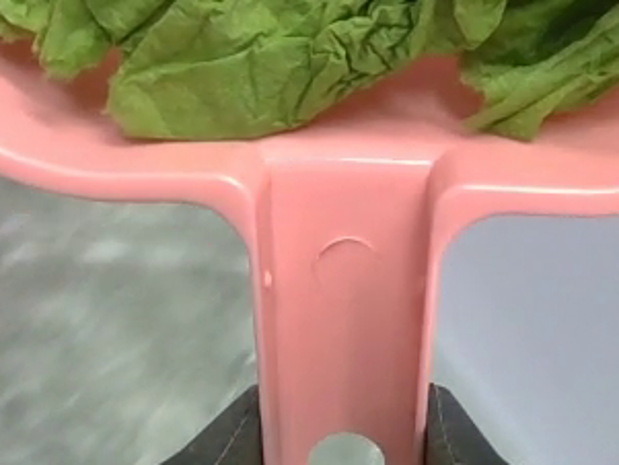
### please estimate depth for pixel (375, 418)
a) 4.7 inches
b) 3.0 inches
a

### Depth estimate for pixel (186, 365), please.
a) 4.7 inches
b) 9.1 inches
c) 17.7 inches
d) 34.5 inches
c

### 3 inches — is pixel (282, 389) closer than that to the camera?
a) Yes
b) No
b

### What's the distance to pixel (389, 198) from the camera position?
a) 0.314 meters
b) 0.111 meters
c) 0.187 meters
b

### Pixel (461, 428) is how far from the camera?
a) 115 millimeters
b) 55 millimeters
a

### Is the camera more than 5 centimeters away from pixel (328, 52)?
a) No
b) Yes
b

